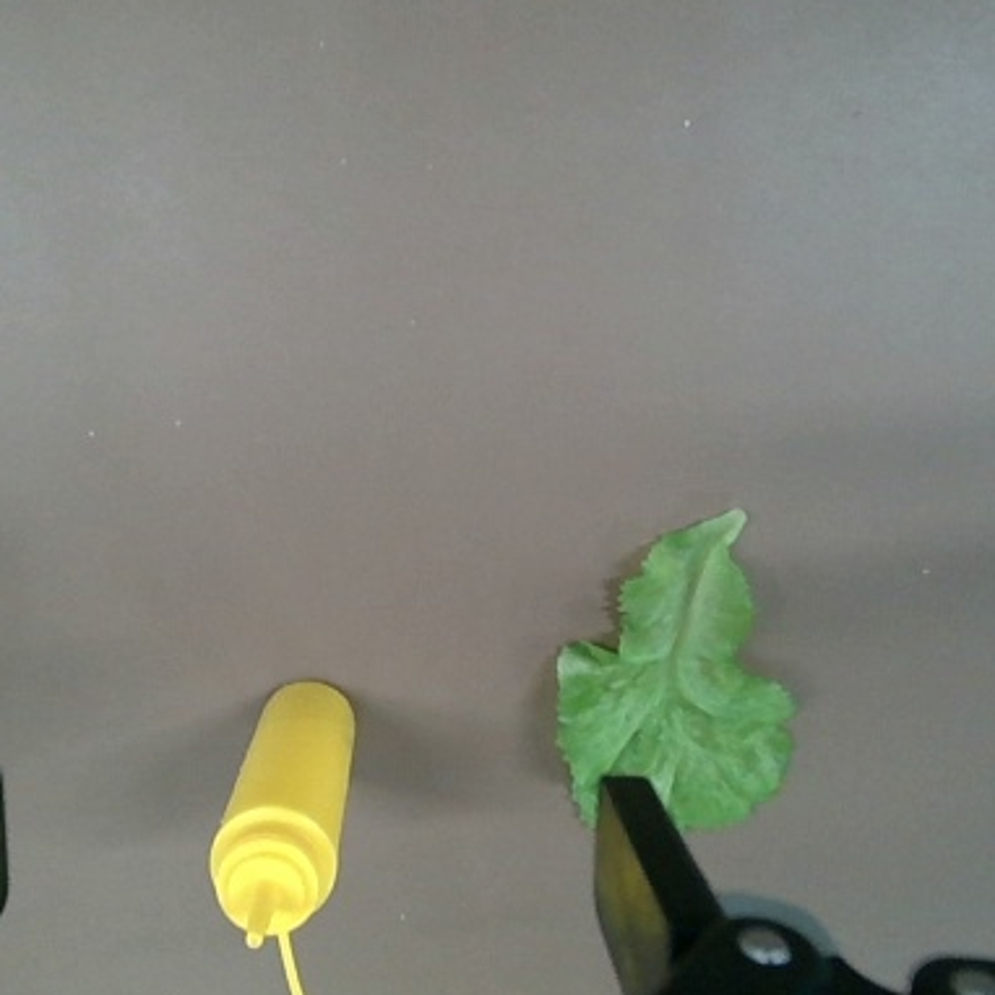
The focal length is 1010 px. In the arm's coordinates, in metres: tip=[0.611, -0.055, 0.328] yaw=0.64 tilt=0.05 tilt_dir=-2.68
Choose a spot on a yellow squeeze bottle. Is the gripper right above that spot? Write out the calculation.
Yellow squeeze bottle: pixel (274, 858)
Where the gripper would land: (379, 481)
Error right in the picture ≈ -0.035 m
Error up in the picture ≈ -0.114 m
Picture right, in the arm's axes = (cos(yaw), sin(yaw)) = (cos(0.64), sin(0.64)) = (0.802, 0.597)
Picture up, in the arm's axes = (-sin(yaw), cos(yaw)) = (-0.597, 0.802)
Move = error right × picture right + error up × picture up = -0.035 × (0.802, 0.597) + (-0.114) × (-0.597, 0.802) = (0.040, -0.112) m
Goal = tip + move = (0.611, -0.055) + (0.040, -0.112) = (0.651, -0.167) m
Distance to move = √(0.040² + (-0.112)²) = 0.119 m
Lined up (within 0.02 m)? 0.119 ≥ 0.02, so no
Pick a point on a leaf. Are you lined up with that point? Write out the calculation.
Leaf: pixel (662, 707)
Where the gripper would land: (379, 481)
Error right in the picture ≈ 0.135 m
Error up in the picture ≈ -0.110 m
Picture right, in the arm's axes = (cos(yaw), sin(yaw)) = (cos(0.64), sin(0.64)) = (0.802, 0.597)
Picture up, in the arm's axes = (-sin(yaw), cos(yaw)) = (-0.597, 0.802)
Move = error right × picture right + error up × picture up = 0.135 × (0.802, 0.597) + (-0.110) × (-0.597, 0.802) = (0.174, -0.008) m
Goal = tip + move = (0.611, -0.055) + (0.174, -0.008) = (0.785, -0.063) m
Distance to move = √(0.174² + (-0.008)²) = 0.174 m
Lined up (within 0.02 m)? 0.174 ≥ 0.02, so no
